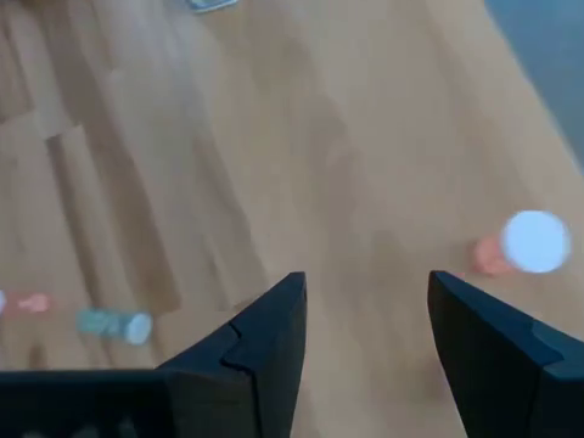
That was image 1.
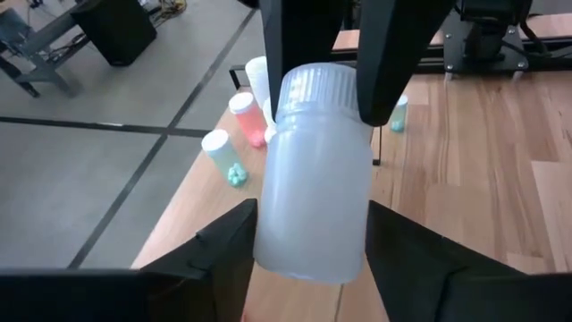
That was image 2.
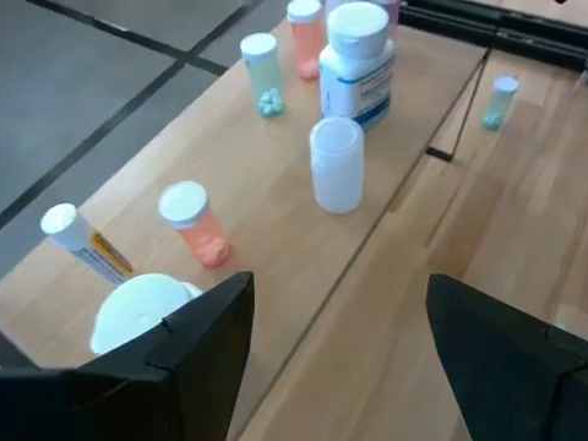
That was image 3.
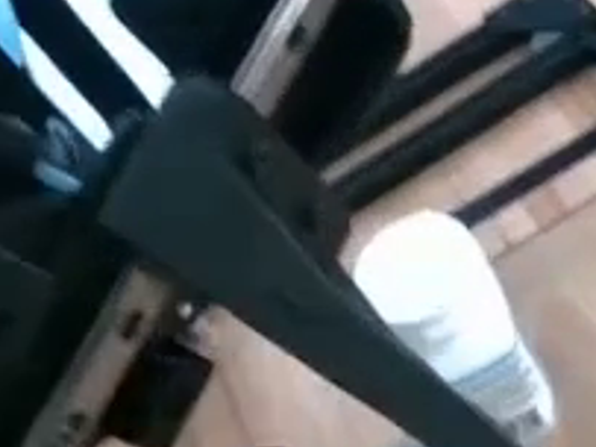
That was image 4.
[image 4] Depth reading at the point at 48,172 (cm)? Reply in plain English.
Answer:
It's roughly 16.5 centimeters from the lens.
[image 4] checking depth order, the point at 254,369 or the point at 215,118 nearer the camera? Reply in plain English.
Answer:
The point at 215,118, by the look of it.
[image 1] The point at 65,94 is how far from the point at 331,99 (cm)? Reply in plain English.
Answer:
35.4 centimeters
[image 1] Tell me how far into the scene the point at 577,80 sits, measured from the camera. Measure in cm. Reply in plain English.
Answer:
Somewhere near 116.5 centimeters.
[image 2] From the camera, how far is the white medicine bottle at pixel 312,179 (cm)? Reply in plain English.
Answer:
Looks like 8.8 centimeters.
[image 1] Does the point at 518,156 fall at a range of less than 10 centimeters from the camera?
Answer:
No.
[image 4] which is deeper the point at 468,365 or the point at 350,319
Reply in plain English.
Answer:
The point at 468,365 is deeper.
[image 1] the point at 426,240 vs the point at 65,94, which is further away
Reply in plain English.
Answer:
The point at 65,94 is further away.
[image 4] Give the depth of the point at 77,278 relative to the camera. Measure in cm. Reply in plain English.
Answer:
Roughly 15.9 centimeters from the viewpoint.
